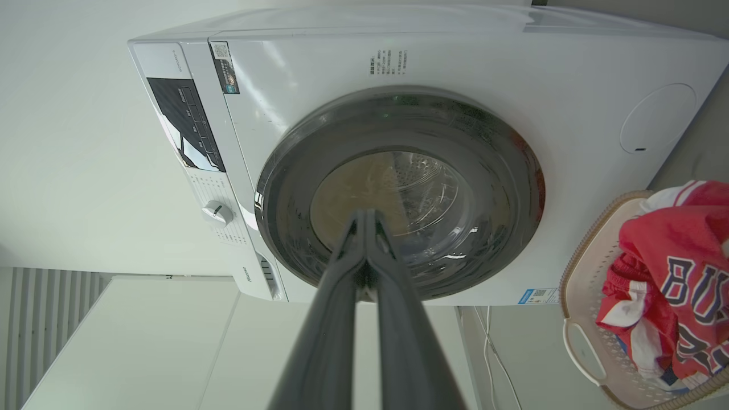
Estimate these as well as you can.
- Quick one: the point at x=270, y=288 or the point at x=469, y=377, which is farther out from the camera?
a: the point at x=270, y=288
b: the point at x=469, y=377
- b: the point at x=469, y=377
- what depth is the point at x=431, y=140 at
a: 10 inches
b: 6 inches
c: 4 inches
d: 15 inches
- d: 15 inches
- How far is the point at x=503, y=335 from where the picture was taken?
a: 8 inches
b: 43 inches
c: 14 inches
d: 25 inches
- b: 43 inches
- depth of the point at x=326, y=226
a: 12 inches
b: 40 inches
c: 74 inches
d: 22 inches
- d: 22 inches
